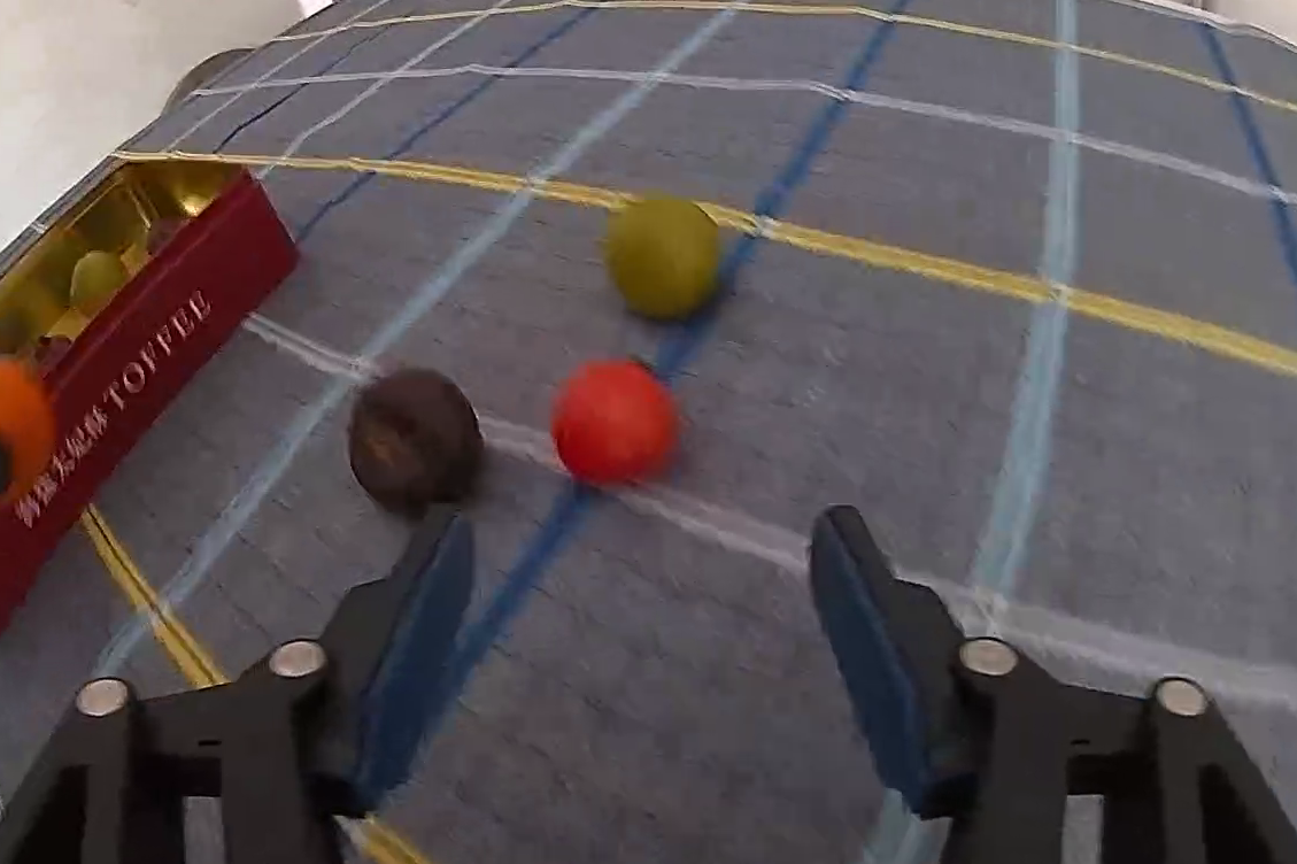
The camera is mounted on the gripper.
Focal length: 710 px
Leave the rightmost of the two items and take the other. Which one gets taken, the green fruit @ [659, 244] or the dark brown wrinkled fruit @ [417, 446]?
The dark brown wrinkled fruit

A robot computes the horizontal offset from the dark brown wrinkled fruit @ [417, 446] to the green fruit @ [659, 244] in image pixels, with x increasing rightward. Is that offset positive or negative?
Positive

